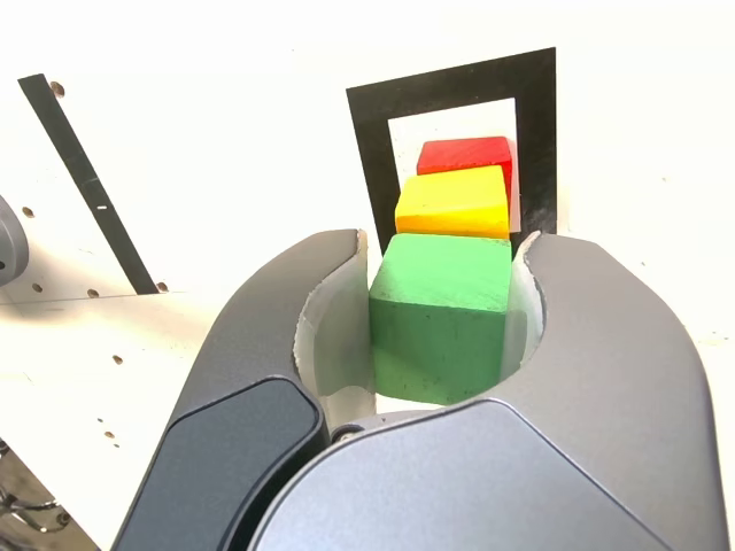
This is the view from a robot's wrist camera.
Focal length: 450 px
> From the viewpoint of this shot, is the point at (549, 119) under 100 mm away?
no
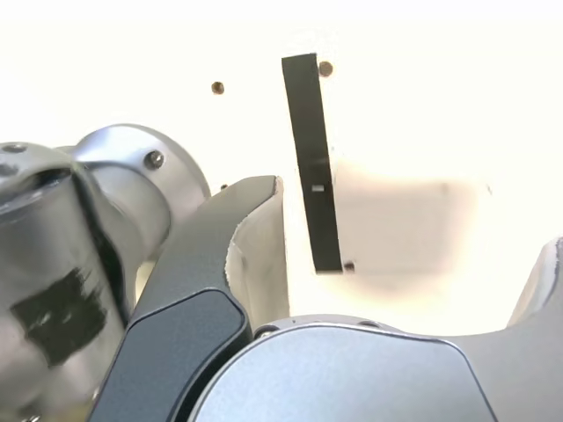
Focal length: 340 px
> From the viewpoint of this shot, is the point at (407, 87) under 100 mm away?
no
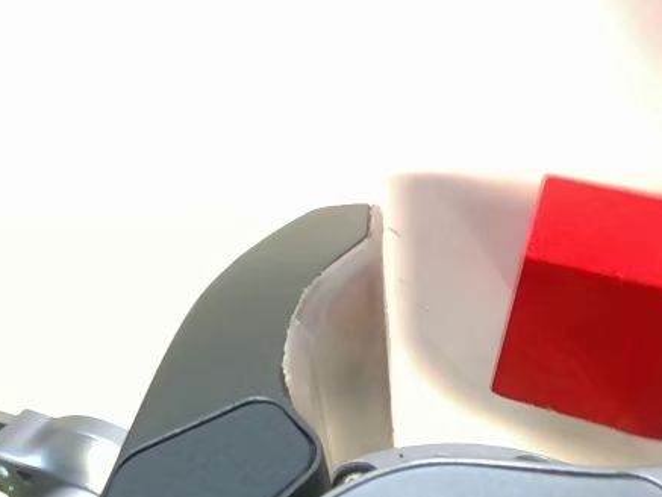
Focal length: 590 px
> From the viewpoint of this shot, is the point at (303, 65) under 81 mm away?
no
